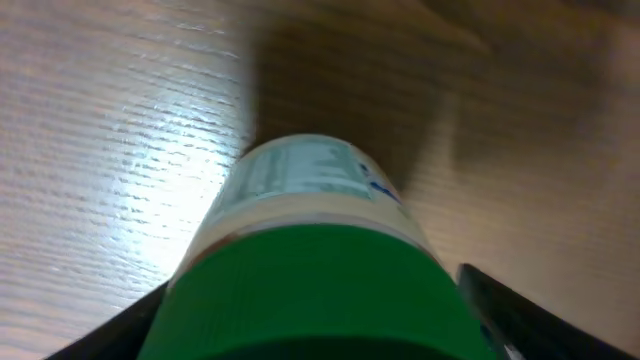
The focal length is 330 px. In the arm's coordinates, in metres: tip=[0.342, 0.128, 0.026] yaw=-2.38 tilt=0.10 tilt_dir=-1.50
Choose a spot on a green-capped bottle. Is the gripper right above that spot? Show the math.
Green-capped bottle: pixel (320, 271)
Spot straight below the gripper: (311, 233)
Offset right in the image ≈ -0.002 m
Offset up in the image ≈ 0.032 m, ignoring height (the point only appears below the landing spot because of the viewpoint)
Image right, in the arm's axes = (cos(yaw), sin(yaw)) = (cos(-2.38), sin(-2.38)) = (-0.724, -0.690)
Image up, in the arm's axes = (-sin(yaw), cos(yaw)) = (0.690, -0.724)
Move = offset right × image right + offset up × image up = -0.002 × (-0.724, -0.690) + 0.032 × (0.690, -0.724) = (0.024, -0.022) m
Target = tip + move = (0.342, 0.128) + (0.024, -0.022) = (0.366, 0.106) m
Distance to move = √(0.024² + (-0.022)²) = 0.033 m
Lined up (within 0.02 m)? 0.033 ≥ 0.02, so no
